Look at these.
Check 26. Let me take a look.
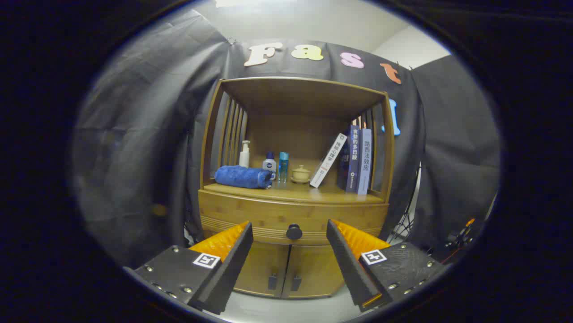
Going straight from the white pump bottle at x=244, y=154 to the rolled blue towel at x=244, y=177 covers 227 mm.
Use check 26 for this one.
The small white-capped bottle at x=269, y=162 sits 644 mm from the camera.
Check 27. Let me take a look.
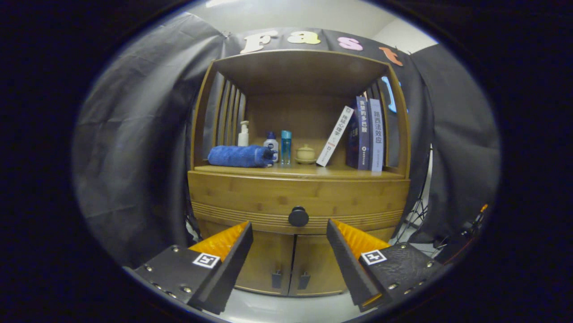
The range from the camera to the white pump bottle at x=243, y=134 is 561 mm.
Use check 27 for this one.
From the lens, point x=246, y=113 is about 649 mm away.
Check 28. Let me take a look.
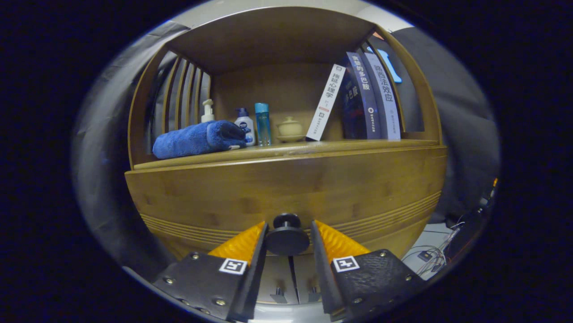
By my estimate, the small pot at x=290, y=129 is 377 mm from the camera.
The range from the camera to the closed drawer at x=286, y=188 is 133 mm.
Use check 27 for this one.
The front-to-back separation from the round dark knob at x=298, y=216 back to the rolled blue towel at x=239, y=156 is 109 mm.
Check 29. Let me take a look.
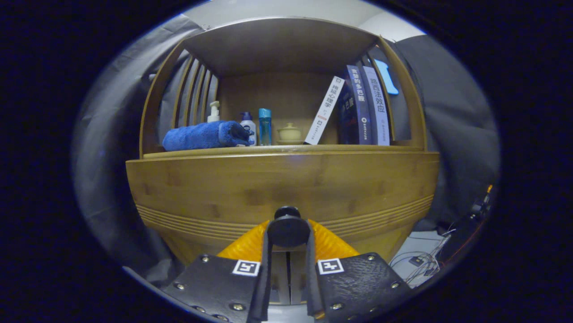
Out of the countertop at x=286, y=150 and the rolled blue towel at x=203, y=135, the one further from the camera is the rolled blue towel.
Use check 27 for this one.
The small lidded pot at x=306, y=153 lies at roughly 535 mm from the camera.
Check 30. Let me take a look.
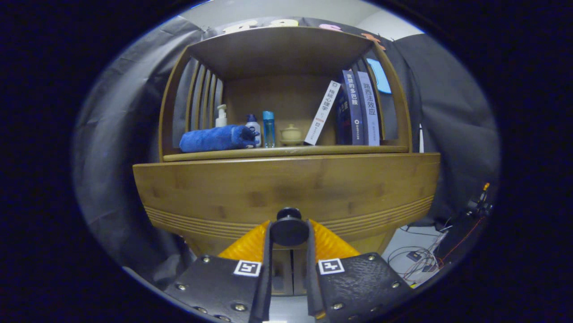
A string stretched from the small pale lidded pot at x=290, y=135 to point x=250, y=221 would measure 349 mm.
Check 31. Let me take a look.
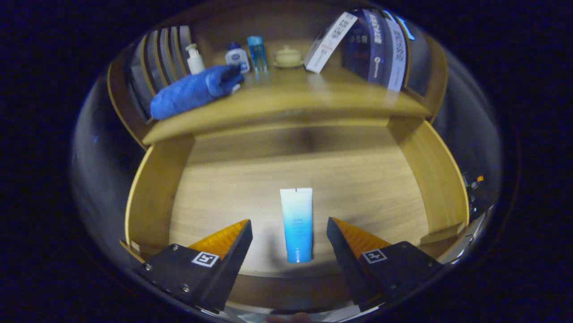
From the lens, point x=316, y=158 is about 284 mm away.
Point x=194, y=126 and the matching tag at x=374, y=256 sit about 249 mm from each other.
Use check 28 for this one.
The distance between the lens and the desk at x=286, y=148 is 142 mm.
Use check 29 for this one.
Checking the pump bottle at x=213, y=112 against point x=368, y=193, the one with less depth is point x=368, y=193.
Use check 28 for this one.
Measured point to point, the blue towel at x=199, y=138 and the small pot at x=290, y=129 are 238 mm apart.
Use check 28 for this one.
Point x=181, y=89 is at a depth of 263 mm.
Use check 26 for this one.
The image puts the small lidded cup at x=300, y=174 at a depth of 603 mm.
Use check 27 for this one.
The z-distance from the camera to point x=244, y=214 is 298 mm.
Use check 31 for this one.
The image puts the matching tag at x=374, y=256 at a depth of 63 mm.
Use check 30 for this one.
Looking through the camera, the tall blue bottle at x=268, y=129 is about 495 mm away.
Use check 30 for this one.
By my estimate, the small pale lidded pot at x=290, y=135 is 469 mm from the camera.
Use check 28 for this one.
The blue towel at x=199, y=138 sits 200 mm from the camera.
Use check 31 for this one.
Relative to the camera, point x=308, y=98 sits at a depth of 189 mm.
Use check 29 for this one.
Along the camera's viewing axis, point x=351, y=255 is 81 mm out.
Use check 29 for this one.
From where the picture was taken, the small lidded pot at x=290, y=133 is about 414 mm away.
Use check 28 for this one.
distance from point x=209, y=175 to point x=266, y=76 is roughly 505 mm
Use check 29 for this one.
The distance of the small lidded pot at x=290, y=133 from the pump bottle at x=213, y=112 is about 273 mm.
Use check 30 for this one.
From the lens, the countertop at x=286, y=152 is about 228 mm away.
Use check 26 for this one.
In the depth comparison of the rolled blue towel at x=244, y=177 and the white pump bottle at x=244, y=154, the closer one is the rolled blue towel.
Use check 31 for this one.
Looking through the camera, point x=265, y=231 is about 213 mm away.
